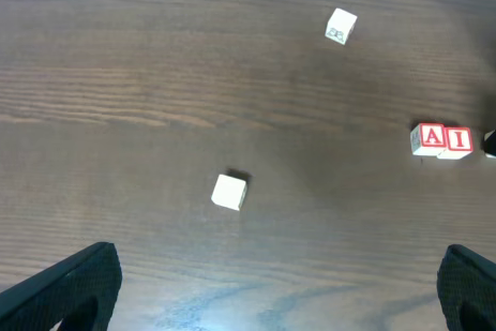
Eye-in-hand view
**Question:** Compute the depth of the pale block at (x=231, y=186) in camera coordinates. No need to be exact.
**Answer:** Somewhere near 15 inches.

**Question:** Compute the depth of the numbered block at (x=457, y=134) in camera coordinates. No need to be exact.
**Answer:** Somewhere near 16 inches.

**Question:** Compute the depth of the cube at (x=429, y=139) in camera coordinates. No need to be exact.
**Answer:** Somewhere near 16 inches.

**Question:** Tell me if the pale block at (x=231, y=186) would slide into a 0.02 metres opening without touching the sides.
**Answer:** Nope.

